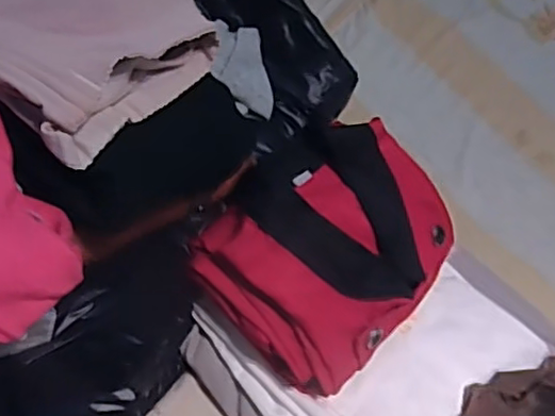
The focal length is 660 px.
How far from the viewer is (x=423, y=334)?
596 mm

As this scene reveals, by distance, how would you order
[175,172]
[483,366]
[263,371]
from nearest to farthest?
[175,172], [263,371], [483,366]

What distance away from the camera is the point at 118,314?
0.419m

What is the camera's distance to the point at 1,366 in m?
0.365

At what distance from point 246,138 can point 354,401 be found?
0.217 meters

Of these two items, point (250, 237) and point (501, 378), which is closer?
point (250, 237)

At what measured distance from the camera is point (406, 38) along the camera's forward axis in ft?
2.897

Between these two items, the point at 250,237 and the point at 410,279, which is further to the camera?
the point at 410,279

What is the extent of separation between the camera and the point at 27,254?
335 mm

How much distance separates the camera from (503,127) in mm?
848

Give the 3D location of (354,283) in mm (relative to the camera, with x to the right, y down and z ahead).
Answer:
(52, 54, 504)

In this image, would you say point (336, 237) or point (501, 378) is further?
point (501, 378)

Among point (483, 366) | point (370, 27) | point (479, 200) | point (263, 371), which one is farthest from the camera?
point (370, 27)

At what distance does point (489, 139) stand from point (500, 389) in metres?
0.315

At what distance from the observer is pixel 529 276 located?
73.3cm

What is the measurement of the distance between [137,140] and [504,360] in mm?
366

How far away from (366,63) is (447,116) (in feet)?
0.371

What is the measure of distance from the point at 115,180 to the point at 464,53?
1.959ft

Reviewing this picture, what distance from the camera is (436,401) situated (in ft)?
1.897

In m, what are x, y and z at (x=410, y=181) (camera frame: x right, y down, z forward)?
(0.104, -0.023, 0.573)

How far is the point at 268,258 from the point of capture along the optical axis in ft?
1.554

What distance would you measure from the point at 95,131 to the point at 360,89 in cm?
47.7

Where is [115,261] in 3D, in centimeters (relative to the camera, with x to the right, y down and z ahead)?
(-11.0, 3.7, 44.0)
